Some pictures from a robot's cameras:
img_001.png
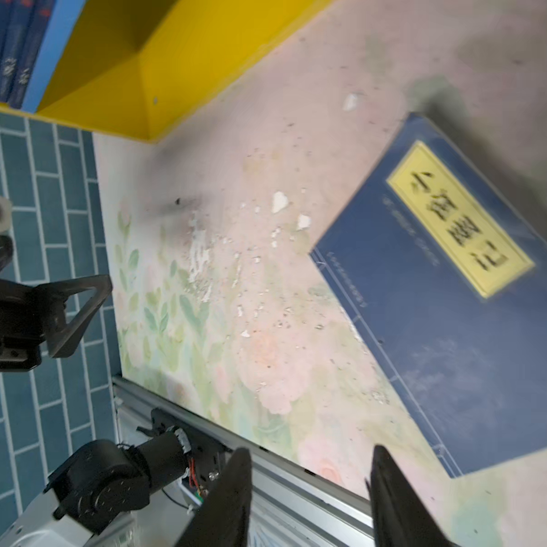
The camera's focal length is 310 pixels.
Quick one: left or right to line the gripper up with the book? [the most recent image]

Left.

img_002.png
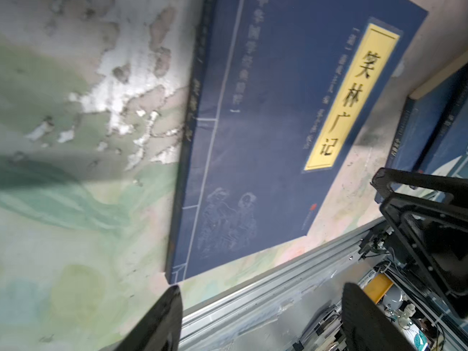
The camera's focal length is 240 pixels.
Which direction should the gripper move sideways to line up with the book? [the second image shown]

Right.

